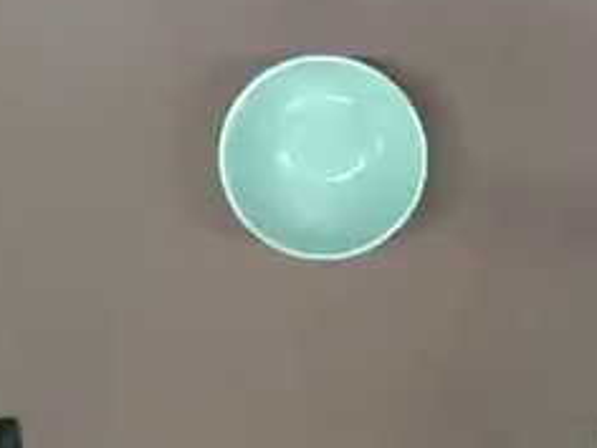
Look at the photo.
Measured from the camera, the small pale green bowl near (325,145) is 60.5cm away.
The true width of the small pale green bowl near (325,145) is 12.3cm.
